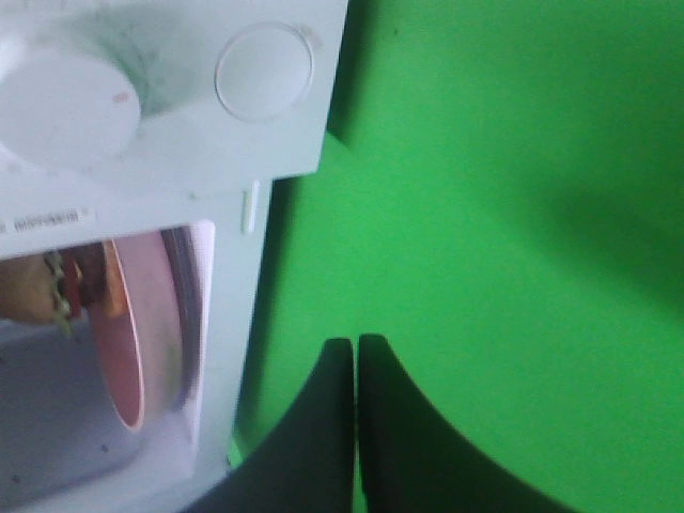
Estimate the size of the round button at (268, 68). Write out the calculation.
Actual size: about 3.3 cm
Edge pixels: (222, 102), (305, 41)
Apparent size = sqrt((305 - 222)^2 + (102 - 41)^2) = 103 px
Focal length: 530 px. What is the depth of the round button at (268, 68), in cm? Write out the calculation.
Distance = focal length * actual size / apparent size = 530 * 3.3 / 103 = 17.0 cm
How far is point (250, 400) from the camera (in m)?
0.40
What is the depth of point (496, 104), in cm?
15.8
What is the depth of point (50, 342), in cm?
52.3
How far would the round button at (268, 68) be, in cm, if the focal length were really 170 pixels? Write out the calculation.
Distance = focal length * actual size / apparent size = 170 * 3.3 / 103 = 5.4 cm
